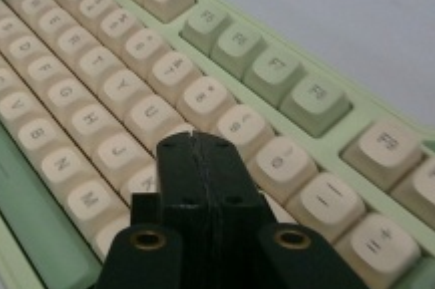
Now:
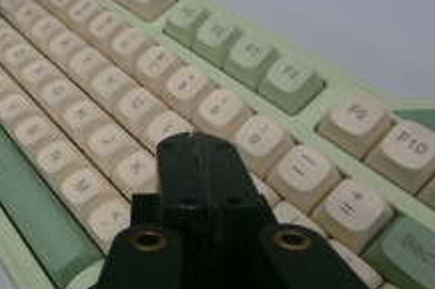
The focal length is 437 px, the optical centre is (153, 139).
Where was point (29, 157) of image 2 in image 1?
[33, 164]
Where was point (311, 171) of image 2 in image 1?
[337, 203]
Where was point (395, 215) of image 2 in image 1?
[423, 256]
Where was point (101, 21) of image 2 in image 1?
[114, 18]
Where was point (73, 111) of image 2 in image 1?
[81, 115]
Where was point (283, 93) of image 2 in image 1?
[308, 114]
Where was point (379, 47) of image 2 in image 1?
[402, 65]
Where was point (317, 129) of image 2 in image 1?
[342, 155]
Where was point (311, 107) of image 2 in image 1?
[336, 131]
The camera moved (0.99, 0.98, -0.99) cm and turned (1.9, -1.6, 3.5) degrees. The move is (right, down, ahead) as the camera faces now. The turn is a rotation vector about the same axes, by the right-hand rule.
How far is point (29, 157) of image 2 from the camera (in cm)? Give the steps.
Match in image 1: (33, 164)
Lens distortion: small
Corrected for the turn = (33, 164) rotated by (-1.9, 1.6, -3.5) degrees = (48, 185)
Shift in y = 185 − 157 = 28 px
Pixels from centre = 185 − 139 = 46 px
Depth = (focal length × move down − pixels from centre × move ahead) ÷ shift = (437 × 0.98 − 46 × (-0.99)) ÷ 28 = (428.26 − (-45.54)) ÷ 28 = 473.8 ÷ 28 = 16.9 cm
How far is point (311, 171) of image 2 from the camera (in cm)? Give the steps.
Match in image 1: (337, 203)
Lens distortion: small
Corrected for the turn = (337, 203) rotated by (-1.9, 1.6, -3.5) degrees = (357, 207)
Shift in x = 357 − 311 = 46 px
Pixels from centre = 357 − 153 = 204 px
Depth = (focal length × move right − pixels from centre × move ahead) ÷ shift = (437 × 0.99 − 204 × (-0.99)) ÷ 46 = (432.63 − (-201.96)) ÷ 46 = 634.59 ÷ 46 = 13.8 cm
